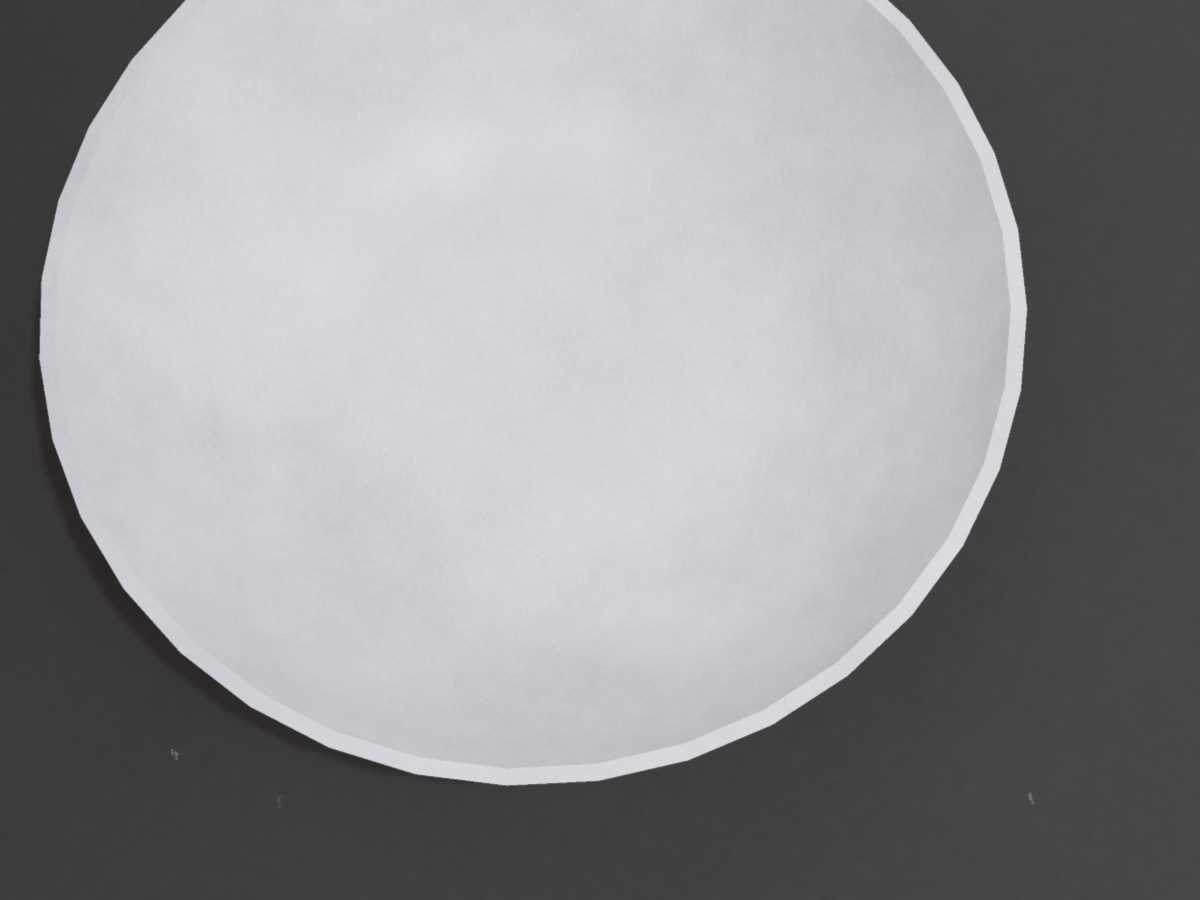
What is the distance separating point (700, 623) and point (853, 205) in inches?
3.63

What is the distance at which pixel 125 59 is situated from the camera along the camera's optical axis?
498mm

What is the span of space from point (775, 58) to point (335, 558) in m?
0.14

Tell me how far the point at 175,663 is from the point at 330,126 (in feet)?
0.38

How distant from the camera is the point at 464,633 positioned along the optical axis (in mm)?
448

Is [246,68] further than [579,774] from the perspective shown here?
Yes

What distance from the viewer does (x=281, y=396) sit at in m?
0.47

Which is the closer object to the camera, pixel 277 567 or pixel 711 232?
pixel 277 567

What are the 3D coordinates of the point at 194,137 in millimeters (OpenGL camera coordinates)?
(-82, 63, -460)

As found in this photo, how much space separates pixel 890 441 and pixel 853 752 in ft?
0.20

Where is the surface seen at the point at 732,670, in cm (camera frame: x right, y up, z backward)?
(2.5, -4.1, -42.8)

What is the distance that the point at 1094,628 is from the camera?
1.498 feet

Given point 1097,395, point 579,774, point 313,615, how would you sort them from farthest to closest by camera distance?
point 1097,395 > point 313,615 > point 579,774

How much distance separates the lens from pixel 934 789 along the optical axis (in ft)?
1.47

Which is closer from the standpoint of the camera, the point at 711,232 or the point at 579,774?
the point at 579,774

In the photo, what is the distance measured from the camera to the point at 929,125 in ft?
1.47

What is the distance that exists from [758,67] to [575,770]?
156 mm

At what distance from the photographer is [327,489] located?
462 millimetres

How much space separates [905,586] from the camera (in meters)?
0.41

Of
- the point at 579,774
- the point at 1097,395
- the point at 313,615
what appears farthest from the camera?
the point at 1097,395

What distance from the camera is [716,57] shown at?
1.554 ft

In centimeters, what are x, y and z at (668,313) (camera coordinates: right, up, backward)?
(1.4, 2.8, -47.4)
